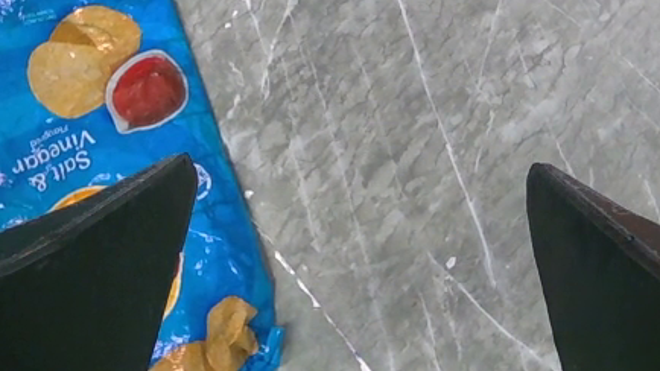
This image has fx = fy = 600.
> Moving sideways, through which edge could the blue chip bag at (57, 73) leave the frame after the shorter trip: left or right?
Left
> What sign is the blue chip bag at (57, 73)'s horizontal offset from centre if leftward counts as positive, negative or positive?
Positive
